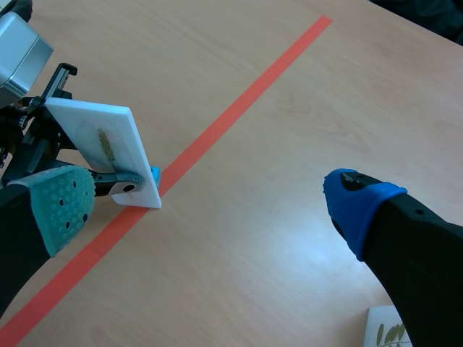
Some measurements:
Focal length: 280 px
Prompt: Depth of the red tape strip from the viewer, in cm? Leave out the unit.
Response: 25.0

